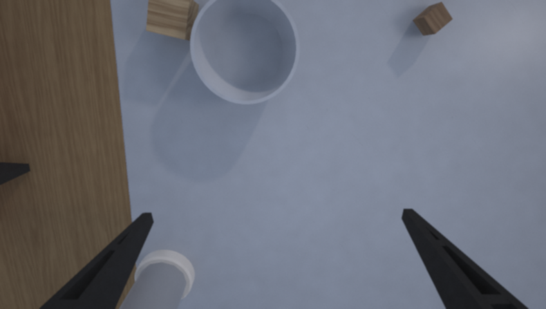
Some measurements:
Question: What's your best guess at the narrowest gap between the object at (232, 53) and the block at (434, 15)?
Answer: 15.0 cm

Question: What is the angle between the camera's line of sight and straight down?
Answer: 18°

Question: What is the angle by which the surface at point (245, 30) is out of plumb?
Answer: 90°

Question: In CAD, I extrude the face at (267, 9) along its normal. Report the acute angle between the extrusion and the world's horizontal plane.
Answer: 14°

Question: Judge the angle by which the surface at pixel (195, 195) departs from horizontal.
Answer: 0°

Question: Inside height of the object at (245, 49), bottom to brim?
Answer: 5.8 cm

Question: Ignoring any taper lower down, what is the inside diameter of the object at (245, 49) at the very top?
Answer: 11.0 cm

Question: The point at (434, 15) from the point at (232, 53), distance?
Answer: 24.2 cm

